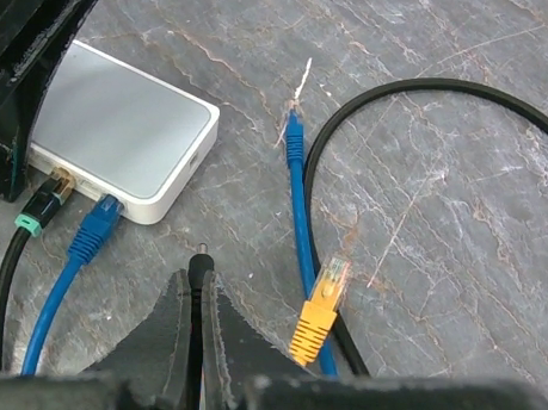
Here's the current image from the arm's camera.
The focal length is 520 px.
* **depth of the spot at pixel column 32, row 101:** 20.9 cm
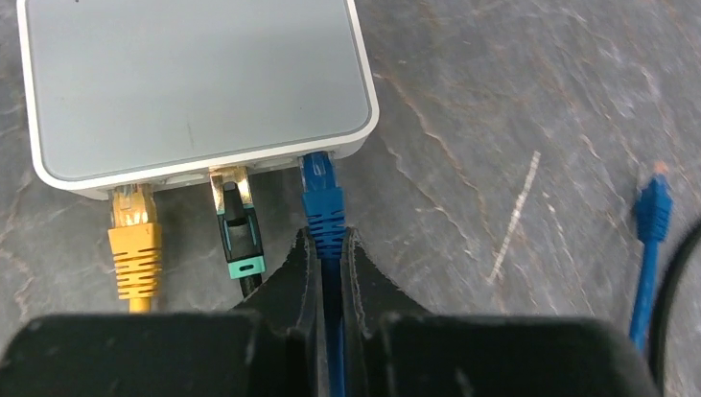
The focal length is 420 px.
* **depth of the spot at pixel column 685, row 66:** 24.6 cm
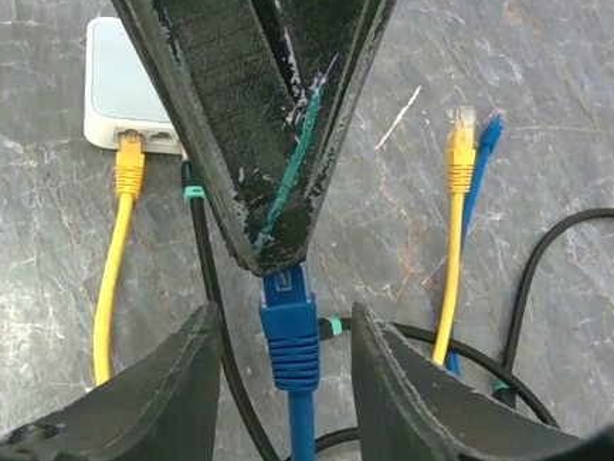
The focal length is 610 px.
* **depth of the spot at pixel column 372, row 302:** 33.7 cm
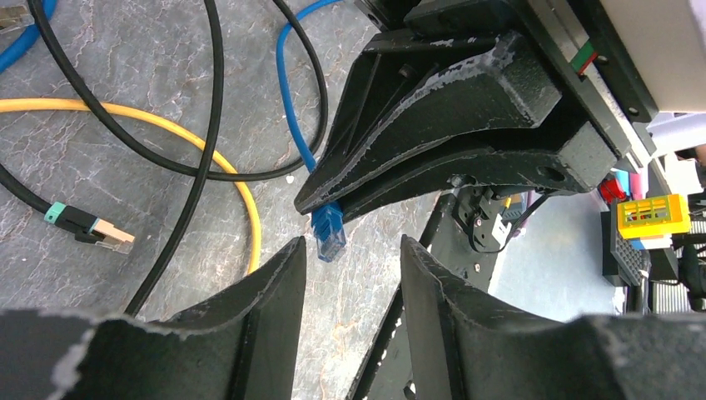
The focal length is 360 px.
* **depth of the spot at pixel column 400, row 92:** 14.5 cm
